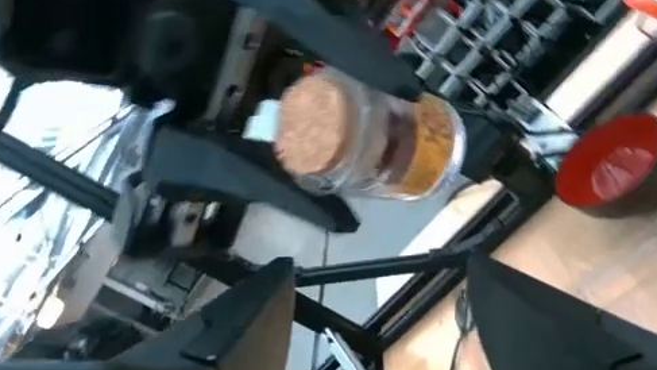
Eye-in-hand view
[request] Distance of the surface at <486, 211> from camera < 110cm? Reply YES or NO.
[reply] YES
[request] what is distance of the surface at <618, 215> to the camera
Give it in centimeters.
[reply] Depth: 41.6cm.
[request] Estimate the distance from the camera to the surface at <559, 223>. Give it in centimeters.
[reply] Estimated at 52.5cm.
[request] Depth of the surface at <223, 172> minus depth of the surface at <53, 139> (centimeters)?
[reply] My estimate is -375.2cm.
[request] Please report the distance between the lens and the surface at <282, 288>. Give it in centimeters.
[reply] The surface at <282, 288> sits about 8.8cm away.
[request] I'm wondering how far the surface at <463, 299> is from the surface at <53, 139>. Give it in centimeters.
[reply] It's about 426.2cm.
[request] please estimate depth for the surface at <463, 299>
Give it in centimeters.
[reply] Around 58.6cm.
